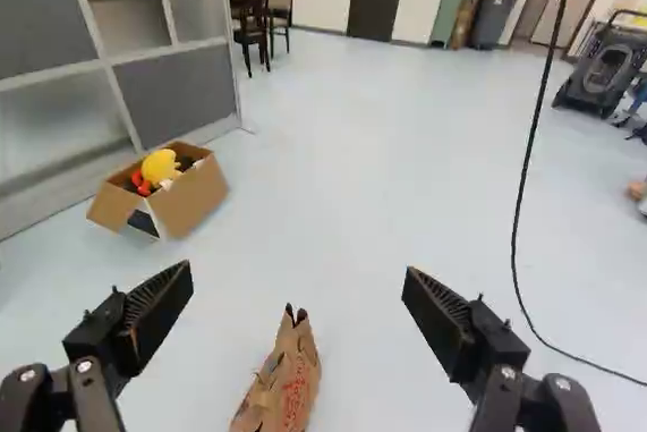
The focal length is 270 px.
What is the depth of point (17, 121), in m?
1.223
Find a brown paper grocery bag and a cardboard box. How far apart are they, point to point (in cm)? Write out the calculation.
Brown paper grocery bag: at (267, 428), depth: about 54.3 cm
Cardboard box: at (171, 211), depth: about 127.1 cm
Difference in the image plane: about 68.9 cm
Depth difference = 127.1 - 54.3 = 72.8 cm
Total distance = sqrt(difference in the image plane^2 + depth difference^2) = sqrt(68.9^2 + 72.8^2) = 100.2 cm
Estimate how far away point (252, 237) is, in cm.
140.4
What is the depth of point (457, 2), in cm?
487.8
